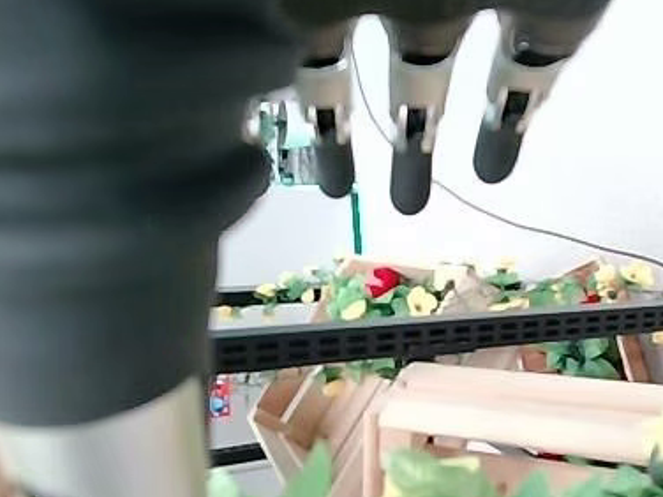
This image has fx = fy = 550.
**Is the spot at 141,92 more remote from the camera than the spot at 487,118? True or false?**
False

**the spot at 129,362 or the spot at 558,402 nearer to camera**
The spot at 129,362

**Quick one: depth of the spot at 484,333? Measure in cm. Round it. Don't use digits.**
Fifty-five centimetres

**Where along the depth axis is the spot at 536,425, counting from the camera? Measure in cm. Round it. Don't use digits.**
Thirty-three centimetres

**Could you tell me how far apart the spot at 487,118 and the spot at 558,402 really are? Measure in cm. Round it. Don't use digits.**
Twenty-seven centimetres

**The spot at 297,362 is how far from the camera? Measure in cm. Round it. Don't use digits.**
Forty-eight centimetres

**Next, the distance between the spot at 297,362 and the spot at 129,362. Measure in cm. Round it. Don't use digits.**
Forty-three centimetres

